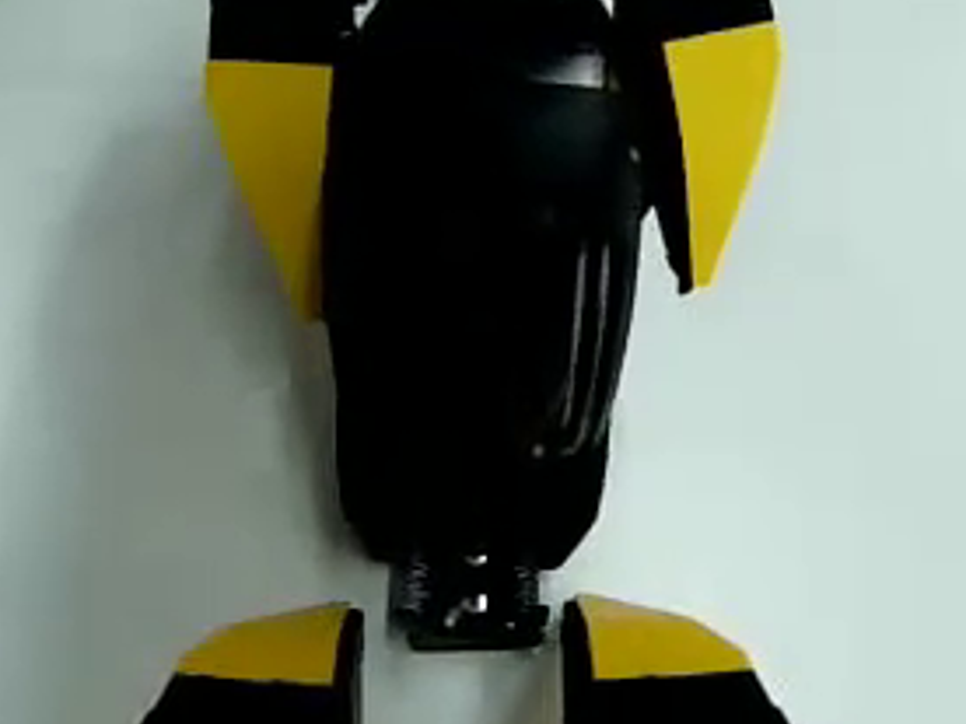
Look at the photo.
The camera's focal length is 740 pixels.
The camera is 5 in above the table.
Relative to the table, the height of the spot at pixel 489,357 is 2 in.
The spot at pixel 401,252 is 3 in above the table.
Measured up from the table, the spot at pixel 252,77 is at 3 in.
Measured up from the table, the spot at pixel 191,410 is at 0 in.
